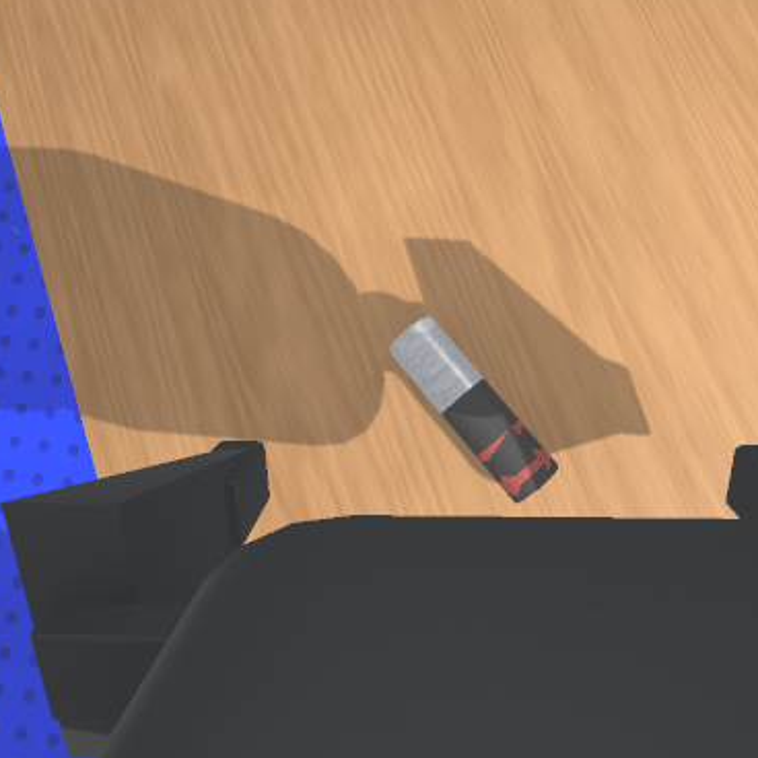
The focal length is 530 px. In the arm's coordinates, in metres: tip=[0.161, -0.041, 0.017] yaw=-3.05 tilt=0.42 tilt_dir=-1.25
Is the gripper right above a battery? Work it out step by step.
Battery: pixel (474, 408)
Where the gripper would land: (497, 465)
Gap right in the image ≈ -0.006 m
Gap up in the image ≈ 0.014 m
Image right, in the arm's axes = (cos(yaw), sin(yaw)) = (cos(-3.05), sin(-3.05)) = (-0.996, -0.091)
Image up, in the arm's axes = (-sin(yaw), cos(yaw)) = (0.091, -0.996)
Move = gap right · image right + gap up · image up = -0.006 · (-0.996, -0.091) + 0.014 · (0.091, -0.996) = (0.007, -0.013) m
New position = tip + move = (0.161, -0.041) + (0.007, -0.013) = (0.168, -0.054) m
Distance to move = √(0.007² + (-0.013)²) = 0.015 m
Lined up (within 0.02 m)? 0.015 < 0.02, so yes
